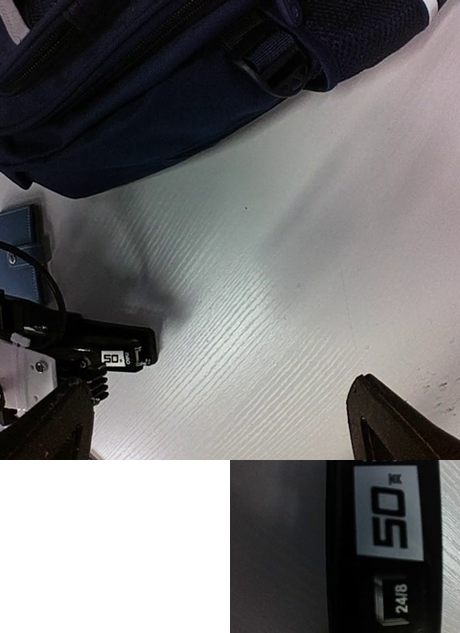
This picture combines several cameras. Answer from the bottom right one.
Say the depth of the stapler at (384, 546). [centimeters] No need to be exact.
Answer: 6 centimeters
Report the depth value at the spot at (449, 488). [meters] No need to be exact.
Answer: 0.08 meters
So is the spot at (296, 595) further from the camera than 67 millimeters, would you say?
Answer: yep
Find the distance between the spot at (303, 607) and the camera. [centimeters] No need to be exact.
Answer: 9 centimeters
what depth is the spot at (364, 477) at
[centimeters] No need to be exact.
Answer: 6 centimeters
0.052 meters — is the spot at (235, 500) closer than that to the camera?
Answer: nope
